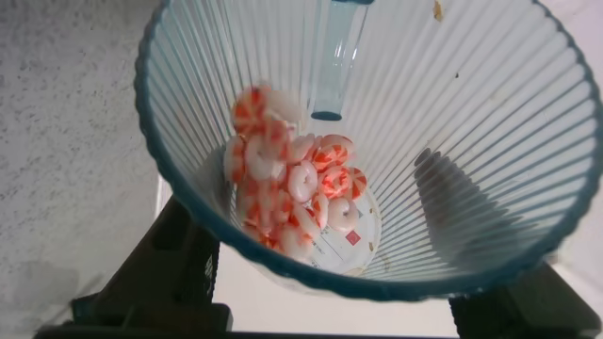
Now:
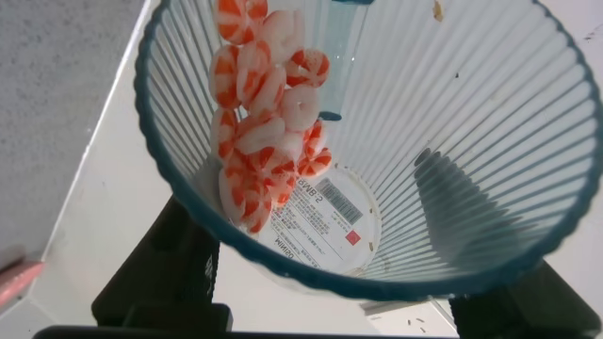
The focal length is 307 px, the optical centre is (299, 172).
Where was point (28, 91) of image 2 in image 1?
[96, 124]
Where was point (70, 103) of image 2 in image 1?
[133, 129]
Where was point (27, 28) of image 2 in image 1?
[81, 62]
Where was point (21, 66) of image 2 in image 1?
[85, 100]
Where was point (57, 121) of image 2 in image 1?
[126, 148]
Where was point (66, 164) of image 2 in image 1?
[144, 189]
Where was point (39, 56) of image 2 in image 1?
[97, 88]
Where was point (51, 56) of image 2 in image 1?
[107, 86]
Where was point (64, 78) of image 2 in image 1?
[123, 105]
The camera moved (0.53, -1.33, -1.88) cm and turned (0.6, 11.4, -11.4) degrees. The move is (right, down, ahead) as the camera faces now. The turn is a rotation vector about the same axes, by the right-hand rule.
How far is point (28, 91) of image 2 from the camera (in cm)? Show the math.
Same point in image 1: (96, 124)
Lens distortion: small
Corrected for the turn = (96, 124) rotated by (-0.6, -11.4, 11.4) degrees = (11, 67)
Disparity in y = 67 - 91 = -24 px
Pixels from centre = 67 - 172 = -105 px
Depth = (focal length · move down - pixels from centre · move ahead) / disparity = (307 · (-1.33) - (-105) · (-1.88)) / (-24) = (-408.31 - 197.4) / (-24) = -605.71 / (-24) = 25.2 cm
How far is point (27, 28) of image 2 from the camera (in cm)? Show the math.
Same point in image 1: (81, 62)
Lens distortion: small
Corrected for the turn = (81, 62) rotated by (-0.6, -11.4, 11.4) degrees = (7, -8)
Disparity in y = -8 - 28 = -36 px
Pixels from centre = -8 - 172 = -180 px
Depth = (focal length · move down - pixels from centre · move ahead) / disparity = (307 · (-1.33) - (-180) · (-1.88)) / (-36) = (-408.31 - 338.4) / (-36) = -746.71 / (-36) = 20.7 cm
